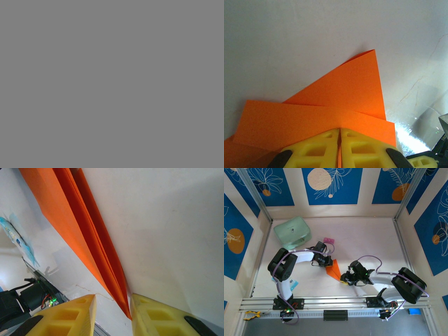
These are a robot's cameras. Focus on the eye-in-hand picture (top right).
Right now, the orange paper plane near (339,94) is 3.2 cm from the gripper tips.
